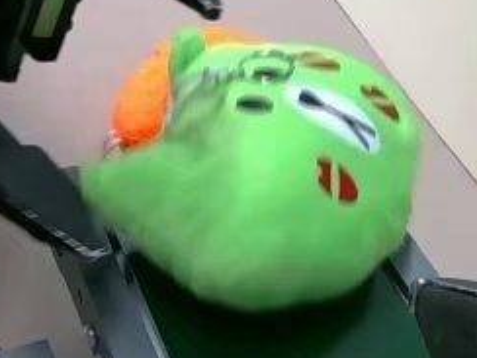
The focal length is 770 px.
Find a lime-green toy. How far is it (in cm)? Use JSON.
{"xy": [266, 196], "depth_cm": 21.7}
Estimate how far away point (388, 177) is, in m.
0.238
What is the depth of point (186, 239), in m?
0.224
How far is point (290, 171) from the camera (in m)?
0.221
